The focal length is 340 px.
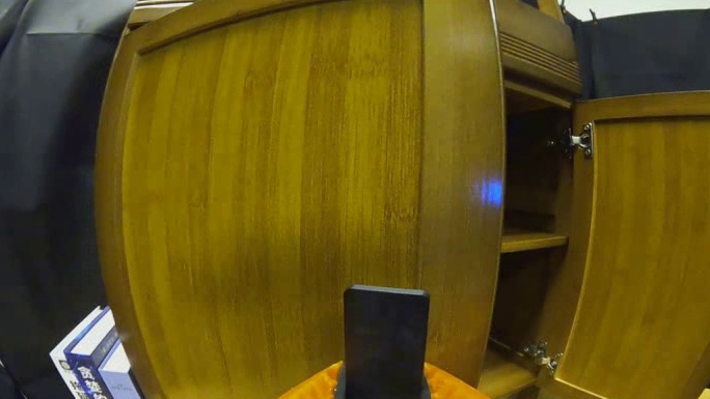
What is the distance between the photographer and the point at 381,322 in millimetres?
109

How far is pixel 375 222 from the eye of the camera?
0.142 meters

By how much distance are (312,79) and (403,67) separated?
40 millimetres

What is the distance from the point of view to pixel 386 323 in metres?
0.109

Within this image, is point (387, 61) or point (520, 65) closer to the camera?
point (387, 61)

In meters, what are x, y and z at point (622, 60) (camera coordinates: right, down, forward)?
(0.567, -0.359, 0.483)

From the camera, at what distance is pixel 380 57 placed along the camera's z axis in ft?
0.454

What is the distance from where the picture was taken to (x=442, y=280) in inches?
5.28

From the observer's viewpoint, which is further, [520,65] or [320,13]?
[520,65]

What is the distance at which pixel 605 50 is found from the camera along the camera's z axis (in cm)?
50.6

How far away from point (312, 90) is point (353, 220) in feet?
0.221

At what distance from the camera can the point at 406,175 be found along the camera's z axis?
13.9 cm

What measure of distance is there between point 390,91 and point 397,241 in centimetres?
7.5

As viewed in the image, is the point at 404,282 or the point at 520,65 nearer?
the point at 404,282

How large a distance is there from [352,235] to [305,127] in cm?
5.7

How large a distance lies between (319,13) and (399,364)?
17.9cm

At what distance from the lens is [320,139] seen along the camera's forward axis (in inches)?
5.51

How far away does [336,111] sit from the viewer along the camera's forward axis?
140 millimetres

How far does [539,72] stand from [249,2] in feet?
0.727

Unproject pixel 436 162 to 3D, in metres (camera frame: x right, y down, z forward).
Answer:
(0.033, -0.018, 0.132)

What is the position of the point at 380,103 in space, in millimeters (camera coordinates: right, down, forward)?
(11, -48, 139)
